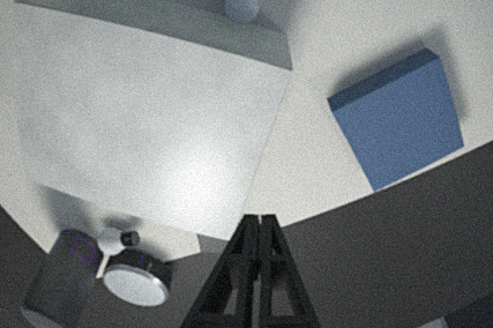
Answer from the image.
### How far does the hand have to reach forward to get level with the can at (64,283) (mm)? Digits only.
50

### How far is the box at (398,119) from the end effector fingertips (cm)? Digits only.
15.3

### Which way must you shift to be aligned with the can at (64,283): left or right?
left

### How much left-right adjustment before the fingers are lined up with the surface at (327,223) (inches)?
right 2.2

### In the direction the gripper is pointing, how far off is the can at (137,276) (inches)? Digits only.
3.6

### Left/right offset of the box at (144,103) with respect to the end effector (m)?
left 0.066

